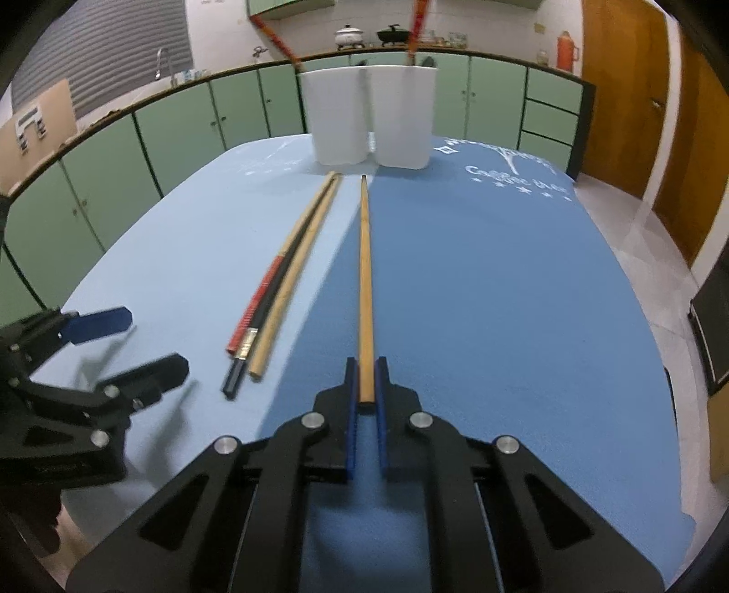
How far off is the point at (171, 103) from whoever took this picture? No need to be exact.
36 inches
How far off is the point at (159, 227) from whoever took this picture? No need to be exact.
10 inches
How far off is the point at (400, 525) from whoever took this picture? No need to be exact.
3 inches
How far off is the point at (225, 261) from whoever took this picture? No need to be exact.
8 inches
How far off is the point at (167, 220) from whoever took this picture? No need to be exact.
11 inches
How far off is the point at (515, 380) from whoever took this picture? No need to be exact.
5 inches
